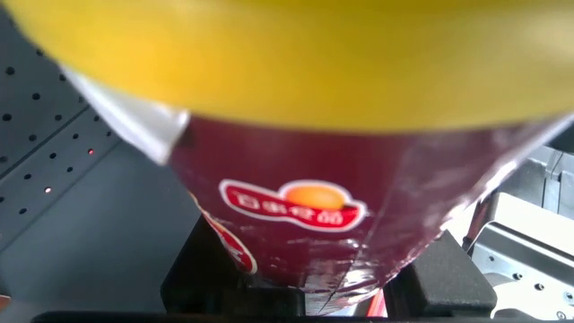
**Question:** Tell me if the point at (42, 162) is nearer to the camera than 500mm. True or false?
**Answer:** True.

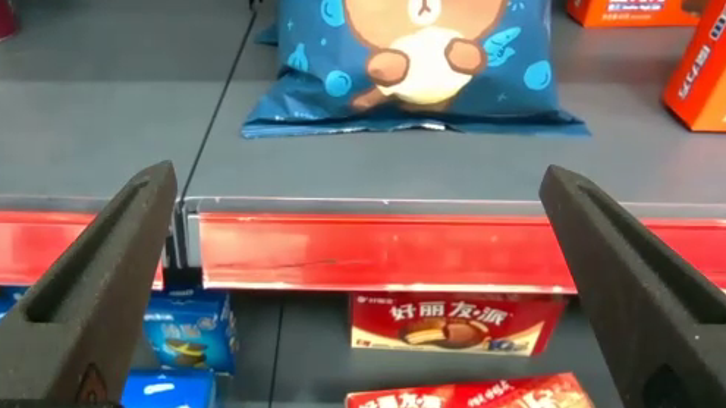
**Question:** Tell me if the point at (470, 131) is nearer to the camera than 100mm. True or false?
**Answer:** False.

